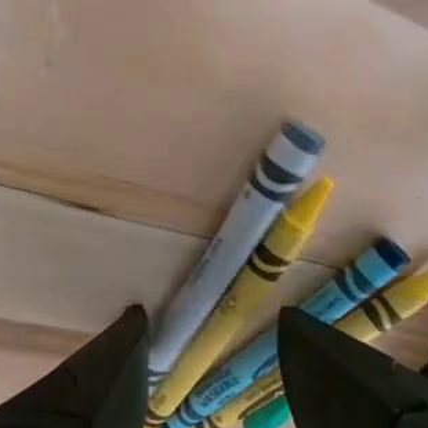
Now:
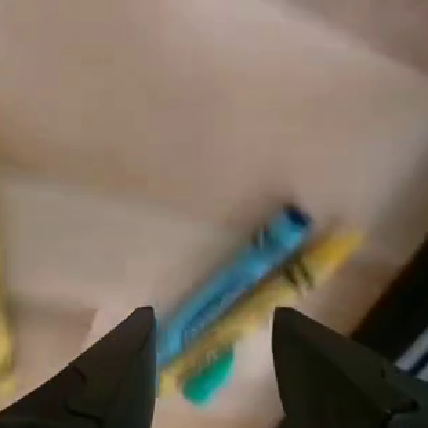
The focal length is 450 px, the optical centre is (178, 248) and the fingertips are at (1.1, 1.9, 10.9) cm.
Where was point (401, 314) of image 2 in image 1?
out of view
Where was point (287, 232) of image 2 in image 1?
[375, 267]
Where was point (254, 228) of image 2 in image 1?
[343, 263]
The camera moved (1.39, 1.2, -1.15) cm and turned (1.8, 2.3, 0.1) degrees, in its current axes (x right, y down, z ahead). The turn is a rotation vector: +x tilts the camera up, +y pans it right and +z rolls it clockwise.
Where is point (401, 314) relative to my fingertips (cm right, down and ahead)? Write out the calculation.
In image 1: out of view, so can't triangulate
Depth: about 13.9 cm
Right of the camera = (x - centre x) * depth / focal length = (401 - 178) * 13.9 / 450 = 6.9 cm
Down from the camera = (y - centre y) * depth / focal length = (314 - 248) * 13.9 / 450 = 2.0 cm
Offset = (right, down, depth) - fingertips = (6.9, 2.0, 13.9) - (1.1, 1.9, 10.9) = (5.8, 0.1, 3.0) cm
Between the fingers? no
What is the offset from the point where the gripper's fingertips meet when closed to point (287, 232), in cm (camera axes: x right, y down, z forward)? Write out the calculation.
In image 1: (375, 267)
Lens distortion: small
Corrected for the turn = (375, 267) rotated by (-1.8, -2.3, -0.1) degrees = (354, 280)
Parallax in x = 354 - 287 = 67 px
Pixels from centre = 354 - 178 = 176 px
Depth = (focal length * move right - pixels from centre * move ahead) / parallax = (450 * 1.39 - 176 * (-1.15)) / 67 = (625.5 - (-202.4)) / 67 = 827.9 / 67 = 12.4 cm
Right of the camera = (x - centre x) * depth / focal length = (287 - 178) * 12.4 / 450 = 3.0 cm
Down from the camera = (y - centre y) * depth / focal length = (232 - 248) * 12.4 / 450 = -0.4 cm
Offset = (right, down, depth) - fingertips = (3.0, -0.4, 12.4) - (1.1, 1.9, 10.9) = (1.9, -2.3, 1.5) cm
Between the fingers? no
